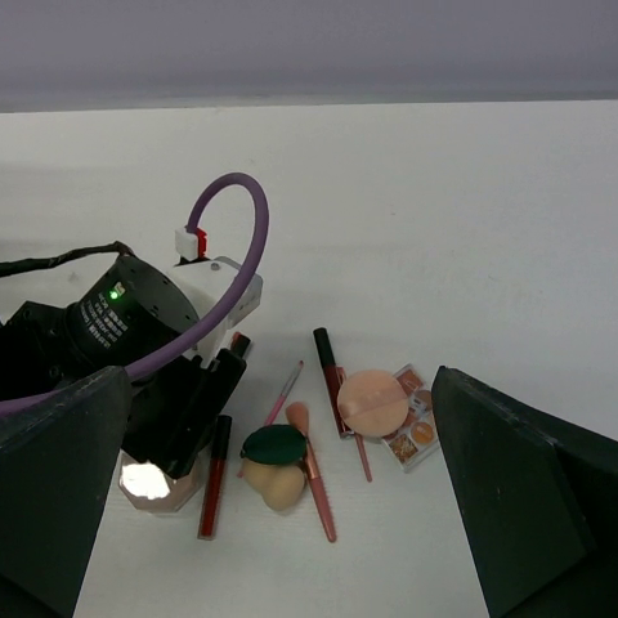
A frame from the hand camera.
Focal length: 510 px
If the arm picks up objects in order from the left of the image to the right, which does it grab first, the pink compact or the green puff?
Answer:
the green puff
Scanning the image left to right, which of the green puff or the pink compact would the arm reach last?
Answer:
the pink compact
